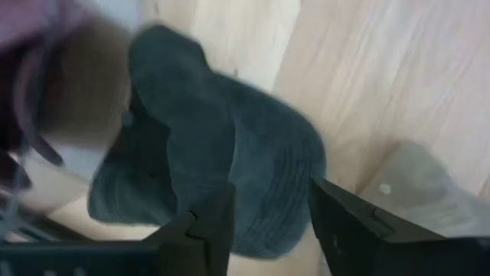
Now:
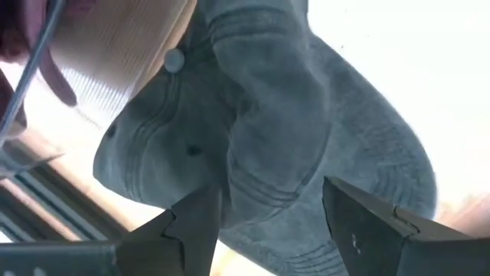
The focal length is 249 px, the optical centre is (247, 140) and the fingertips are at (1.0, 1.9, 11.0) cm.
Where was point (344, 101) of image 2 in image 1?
[242, 107]
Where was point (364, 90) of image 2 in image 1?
[257, 97]
